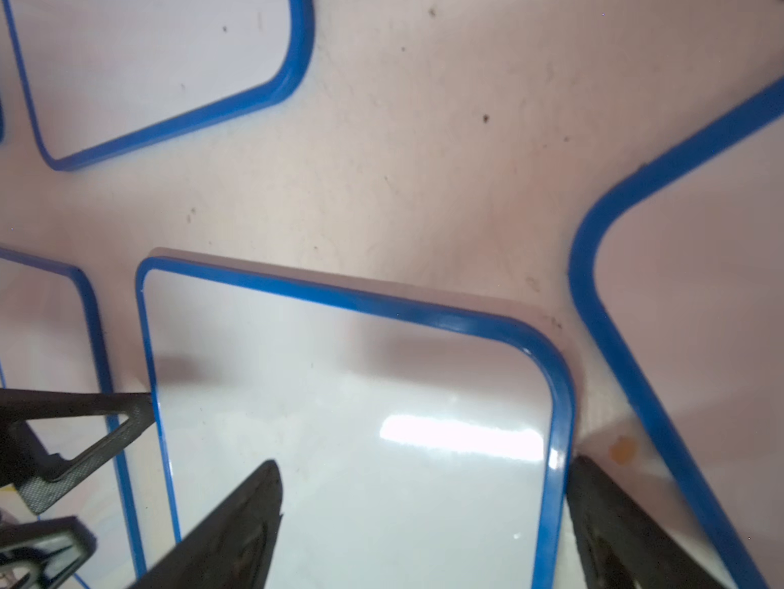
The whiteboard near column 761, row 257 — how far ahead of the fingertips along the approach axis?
0.007 meters in the pointing direction.
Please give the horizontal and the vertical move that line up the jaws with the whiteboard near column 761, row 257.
0.072 meters right and 0.059 meters up in the tool frame.
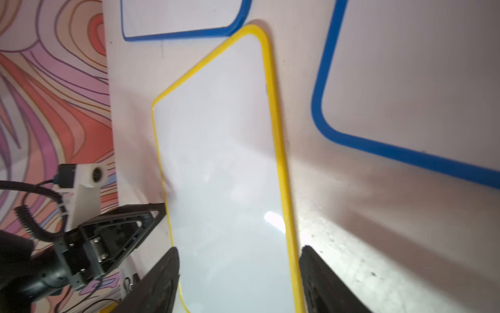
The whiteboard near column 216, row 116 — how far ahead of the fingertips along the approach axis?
0.106 meters in the pointing direction.
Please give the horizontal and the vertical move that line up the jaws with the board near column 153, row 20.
0.119 meters left and 0.135 meters up in the tool frame.
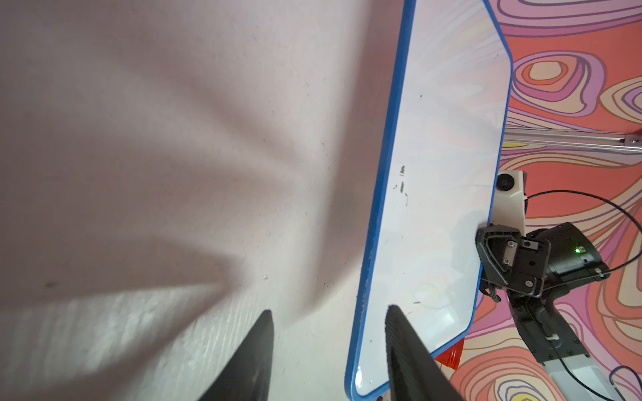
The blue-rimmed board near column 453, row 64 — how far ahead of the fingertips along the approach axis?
0.119 meters in the pointing direction.
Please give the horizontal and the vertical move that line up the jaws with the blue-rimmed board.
0.093 meters right and 0.095 meters up in the tool frame.
